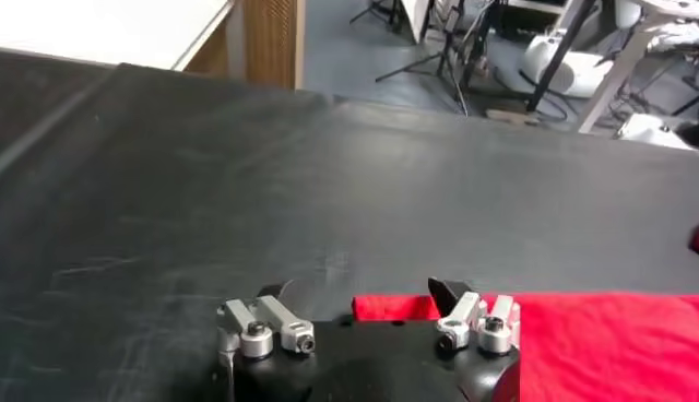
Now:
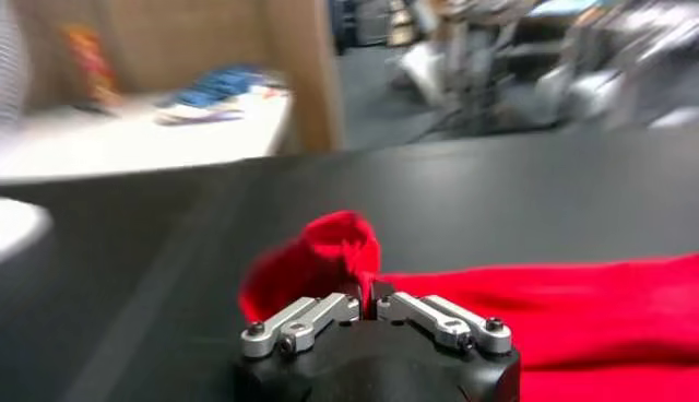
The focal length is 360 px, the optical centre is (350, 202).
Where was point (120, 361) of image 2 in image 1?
out of view
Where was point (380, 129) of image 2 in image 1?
[351, 54]
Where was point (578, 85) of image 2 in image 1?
[566, 58]
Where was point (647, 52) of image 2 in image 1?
[653, 41]
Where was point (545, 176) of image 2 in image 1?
[589, 210]
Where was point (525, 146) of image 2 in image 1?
[559, 149]
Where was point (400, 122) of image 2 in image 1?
[374, 52]
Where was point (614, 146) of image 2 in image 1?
[673, 177]
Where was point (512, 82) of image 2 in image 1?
[500, 36]
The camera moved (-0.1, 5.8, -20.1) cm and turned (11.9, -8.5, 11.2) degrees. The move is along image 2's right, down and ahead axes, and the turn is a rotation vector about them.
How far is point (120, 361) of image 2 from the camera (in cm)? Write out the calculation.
Match in image 1: out of view, so can't triangulate
Depth by eye ≈ 29.9 cm
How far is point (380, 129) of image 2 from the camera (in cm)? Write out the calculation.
Match in image 1: (351, 54)
Lens distortion: small
Without the rotation = (351, 54) rotated by (-11.9, 8.5, -11.2) degrees = (383, 132)
Shift in x = 383 - 380 = 3 px, too small to triangulate
Depth by eye ≈ 280.7 cm
